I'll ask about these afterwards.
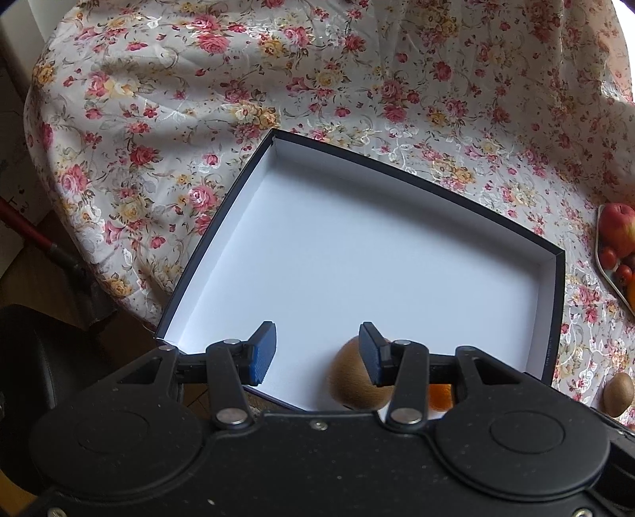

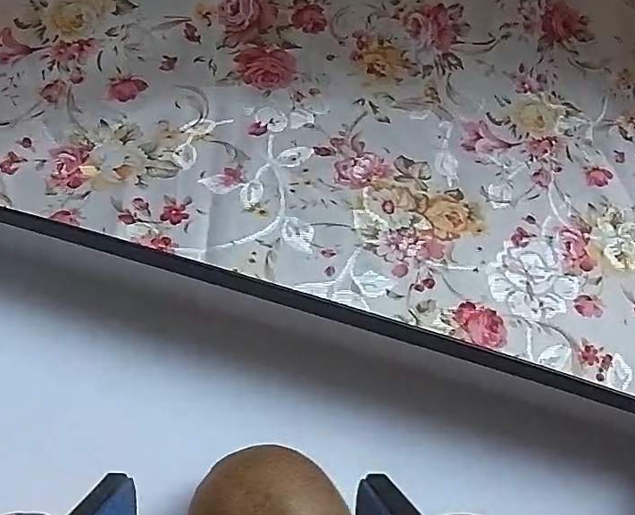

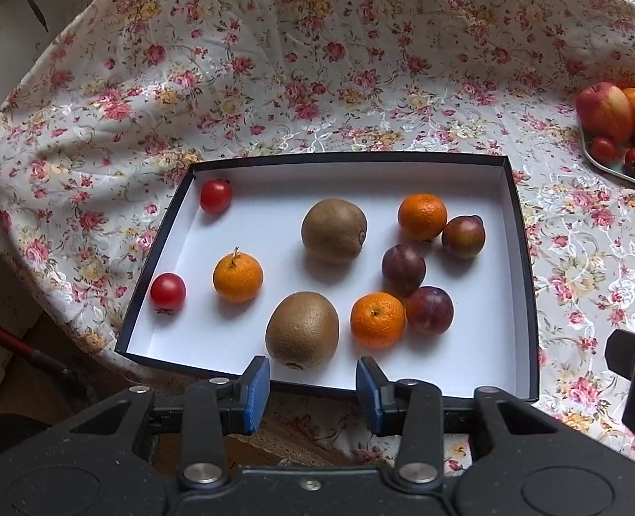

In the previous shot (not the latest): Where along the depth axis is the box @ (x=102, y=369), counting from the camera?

247 millimetres

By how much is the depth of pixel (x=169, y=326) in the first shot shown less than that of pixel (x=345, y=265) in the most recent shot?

106 millimetres

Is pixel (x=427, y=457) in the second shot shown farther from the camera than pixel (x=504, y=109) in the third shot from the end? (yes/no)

no

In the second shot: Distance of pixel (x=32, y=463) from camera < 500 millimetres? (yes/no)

yes

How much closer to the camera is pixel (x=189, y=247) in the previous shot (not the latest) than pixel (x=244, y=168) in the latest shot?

83 millimetres

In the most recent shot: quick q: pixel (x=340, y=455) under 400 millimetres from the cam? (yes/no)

yes

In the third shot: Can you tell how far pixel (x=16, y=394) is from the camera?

749 millimetres

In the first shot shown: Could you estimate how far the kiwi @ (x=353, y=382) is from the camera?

184 millimetres

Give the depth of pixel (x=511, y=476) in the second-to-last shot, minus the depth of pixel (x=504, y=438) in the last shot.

179 millimetres

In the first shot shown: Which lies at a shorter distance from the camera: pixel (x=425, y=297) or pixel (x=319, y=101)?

pixel (x=425, y=297)

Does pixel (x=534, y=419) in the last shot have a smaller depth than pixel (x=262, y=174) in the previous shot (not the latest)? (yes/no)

yes

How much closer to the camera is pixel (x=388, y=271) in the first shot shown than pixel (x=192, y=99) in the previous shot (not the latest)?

61 millimetres

